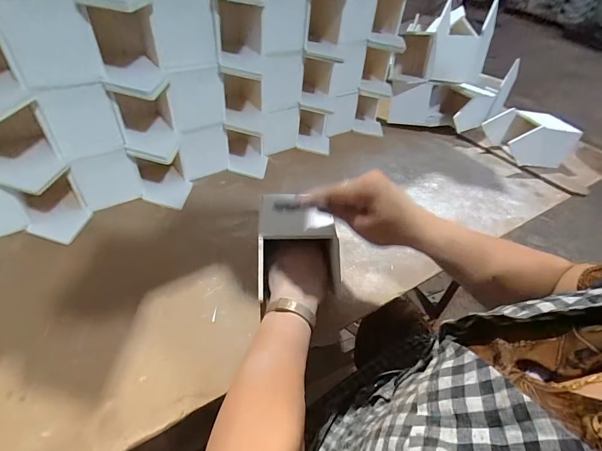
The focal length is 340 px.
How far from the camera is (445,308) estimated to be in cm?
59.2

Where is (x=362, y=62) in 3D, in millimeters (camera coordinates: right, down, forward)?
(136, -364, 745)

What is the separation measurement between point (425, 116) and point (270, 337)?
29.14 inches

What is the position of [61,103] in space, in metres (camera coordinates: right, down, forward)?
(-0.297, -0.151, 0.415)

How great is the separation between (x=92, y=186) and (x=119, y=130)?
0.100 metres

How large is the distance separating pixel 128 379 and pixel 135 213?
27.3 centimetres

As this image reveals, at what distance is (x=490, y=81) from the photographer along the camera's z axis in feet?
2.674

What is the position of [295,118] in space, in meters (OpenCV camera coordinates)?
(-0.012, -0.215, 0.671)

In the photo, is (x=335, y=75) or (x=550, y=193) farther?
(x=335, y=75)

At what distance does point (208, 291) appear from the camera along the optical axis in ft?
1.413

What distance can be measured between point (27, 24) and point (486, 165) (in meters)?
0.780

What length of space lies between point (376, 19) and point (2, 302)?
0.783 metres

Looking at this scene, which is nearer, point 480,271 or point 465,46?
point 480,271

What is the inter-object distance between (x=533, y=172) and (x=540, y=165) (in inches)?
0.81

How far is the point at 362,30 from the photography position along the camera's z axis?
67.8 centimetres

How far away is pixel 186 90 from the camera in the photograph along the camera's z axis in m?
0.498

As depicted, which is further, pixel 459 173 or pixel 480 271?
pixel 459 173

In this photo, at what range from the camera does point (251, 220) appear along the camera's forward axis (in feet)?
1.763

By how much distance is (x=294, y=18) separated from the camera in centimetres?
61.2

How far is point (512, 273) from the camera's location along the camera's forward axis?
34.4 centimetres

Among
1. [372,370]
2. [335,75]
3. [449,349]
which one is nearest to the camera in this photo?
[449,349]

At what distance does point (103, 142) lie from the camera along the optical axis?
1.545 feet

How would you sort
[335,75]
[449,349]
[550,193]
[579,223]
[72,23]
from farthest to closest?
[579,223] → [335,75] → [550,193] → [72,23] → [449,349]
